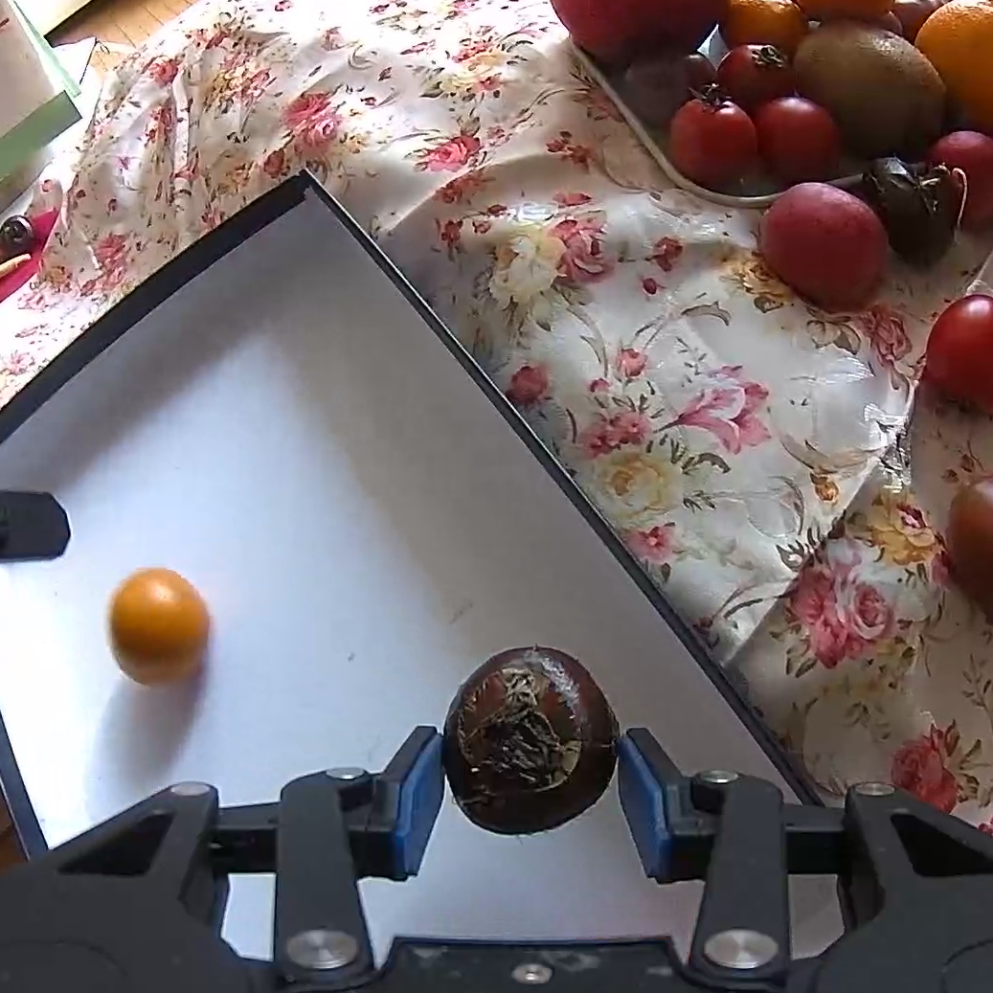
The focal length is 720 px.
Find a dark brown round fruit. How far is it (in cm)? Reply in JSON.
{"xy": [529, 754], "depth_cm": 12.5}
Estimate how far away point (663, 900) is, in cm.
18.6
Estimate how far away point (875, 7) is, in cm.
19.0
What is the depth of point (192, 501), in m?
0.25
